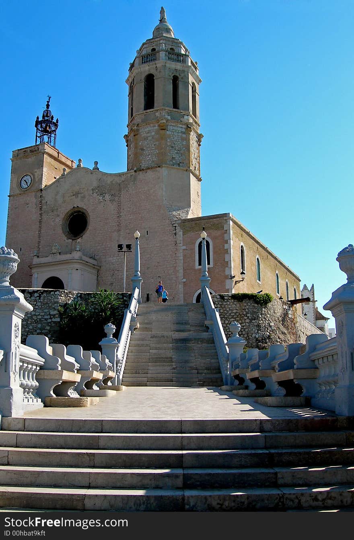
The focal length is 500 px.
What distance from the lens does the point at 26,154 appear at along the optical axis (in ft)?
118

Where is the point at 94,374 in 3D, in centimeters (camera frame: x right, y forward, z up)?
(-170, 1032, -216)

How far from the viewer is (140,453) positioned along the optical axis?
184 inches

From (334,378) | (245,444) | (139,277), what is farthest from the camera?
(139,277)

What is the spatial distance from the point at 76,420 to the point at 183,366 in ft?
32.0

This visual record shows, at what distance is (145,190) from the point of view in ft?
101

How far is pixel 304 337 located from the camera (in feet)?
105

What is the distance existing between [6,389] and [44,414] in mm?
623

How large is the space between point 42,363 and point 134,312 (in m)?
12.5

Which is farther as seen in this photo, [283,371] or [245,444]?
[283,371]

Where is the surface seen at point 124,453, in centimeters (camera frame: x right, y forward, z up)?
(-49, 469, -172)

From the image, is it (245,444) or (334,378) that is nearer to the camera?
(245,444)

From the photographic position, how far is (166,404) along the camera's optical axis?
777 centimetres

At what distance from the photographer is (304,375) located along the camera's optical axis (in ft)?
22.6

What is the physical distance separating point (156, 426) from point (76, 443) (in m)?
0.83

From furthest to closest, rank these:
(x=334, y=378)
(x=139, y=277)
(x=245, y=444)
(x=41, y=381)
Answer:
(x=139, y=277) > (x=41, y=381) > (x=334, y=378) > (x=245, y=444)

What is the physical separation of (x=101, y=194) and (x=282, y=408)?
27.4 meters

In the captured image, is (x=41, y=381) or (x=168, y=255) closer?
(x=41, y=381)

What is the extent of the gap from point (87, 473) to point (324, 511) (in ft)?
6.57

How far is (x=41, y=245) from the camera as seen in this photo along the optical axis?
1299 inches

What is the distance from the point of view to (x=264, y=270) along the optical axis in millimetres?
33281

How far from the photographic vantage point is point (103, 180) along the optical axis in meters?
32.7

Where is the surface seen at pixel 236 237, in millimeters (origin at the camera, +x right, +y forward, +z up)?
(3362, 28359, 1846)
